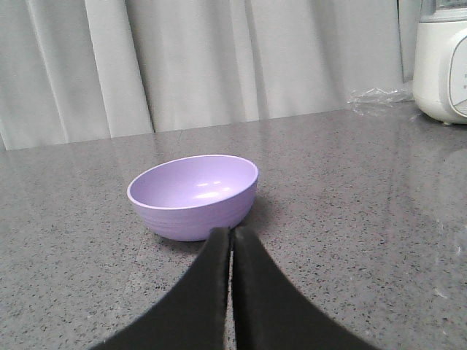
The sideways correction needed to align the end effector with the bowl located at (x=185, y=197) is 53 millimetres to the left.
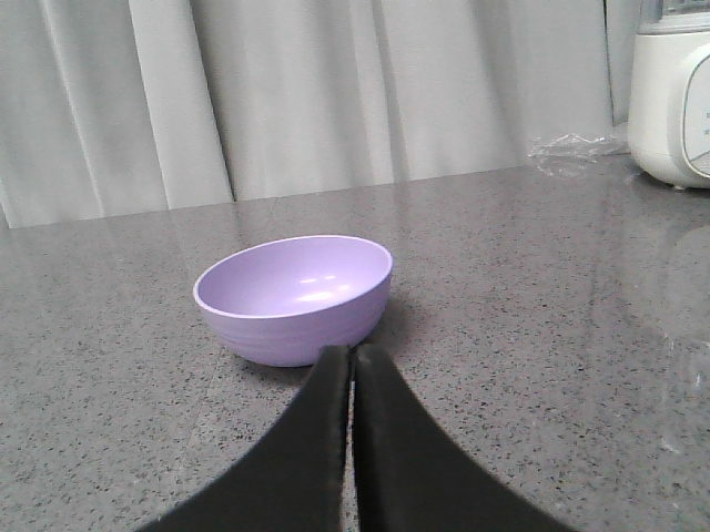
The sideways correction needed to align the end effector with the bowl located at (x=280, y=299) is 54 millimetres to the left.
